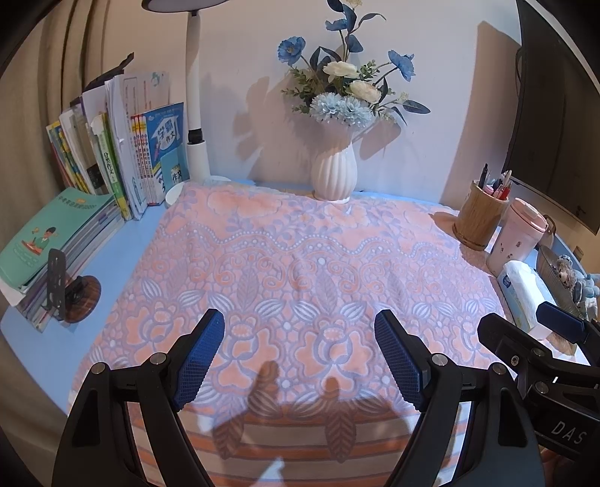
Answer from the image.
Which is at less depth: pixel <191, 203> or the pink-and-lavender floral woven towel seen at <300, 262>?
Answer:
the pink-and-lavender floral woven towel seen at <300, 262>
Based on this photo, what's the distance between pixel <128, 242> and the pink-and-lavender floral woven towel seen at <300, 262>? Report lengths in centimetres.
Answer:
around 31.9 cm
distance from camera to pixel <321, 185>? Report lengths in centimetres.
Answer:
around 43.0 cm
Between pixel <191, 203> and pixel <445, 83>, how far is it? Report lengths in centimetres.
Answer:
around 60.2 cm
